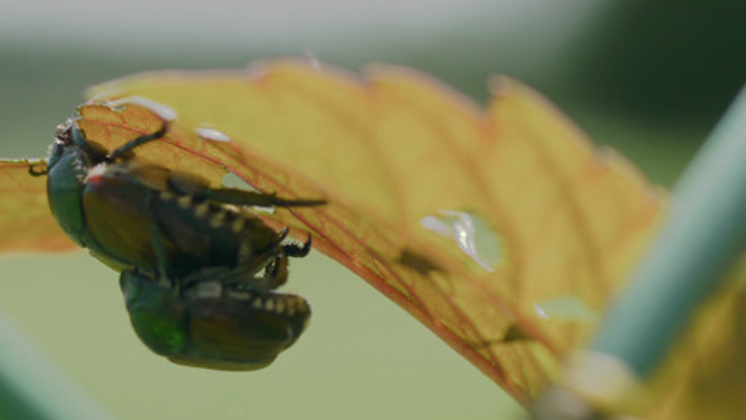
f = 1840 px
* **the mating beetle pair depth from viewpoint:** 9.7 centimeters.
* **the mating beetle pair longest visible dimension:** 1.7 centimeters.
